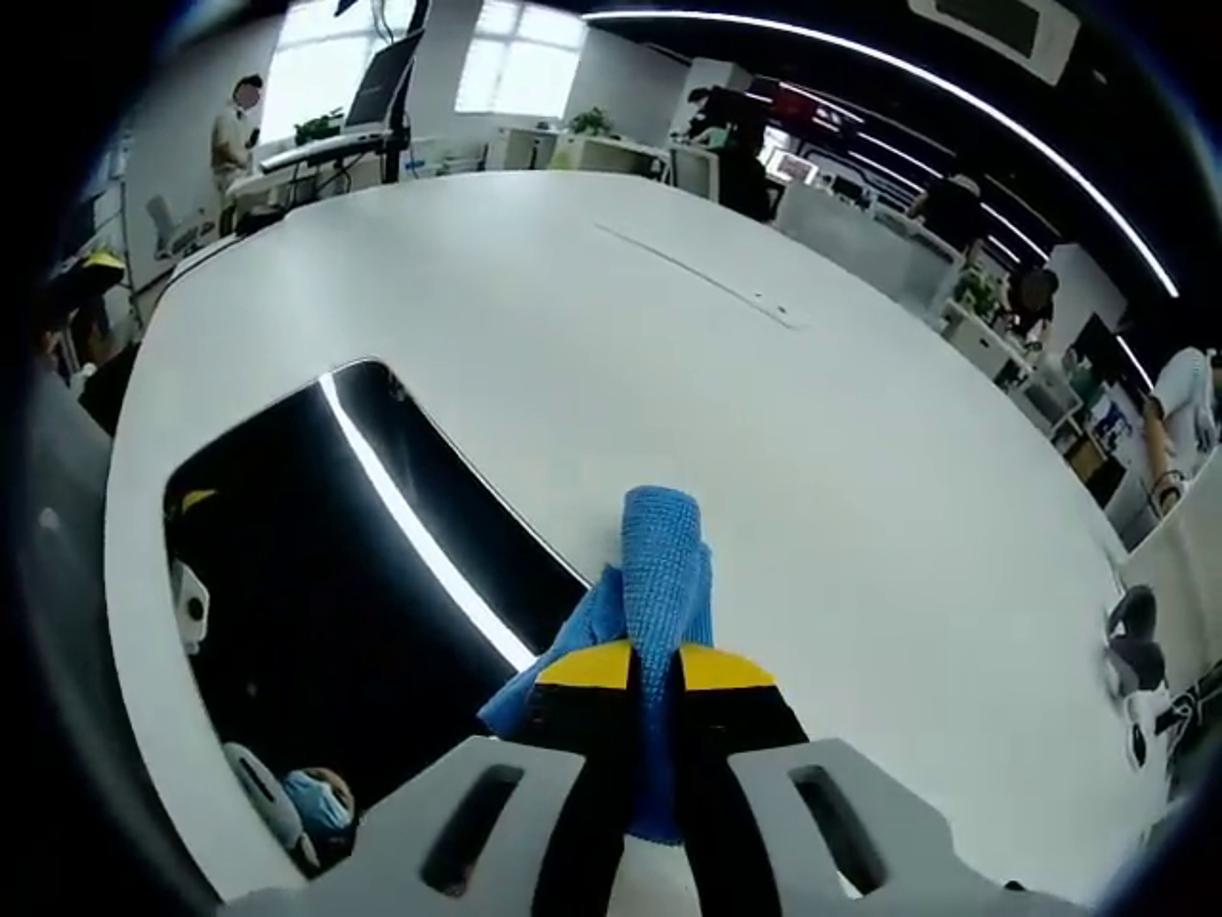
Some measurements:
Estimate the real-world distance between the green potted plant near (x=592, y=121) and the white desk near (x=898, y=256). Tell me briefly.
Straight line: 3.91 m.
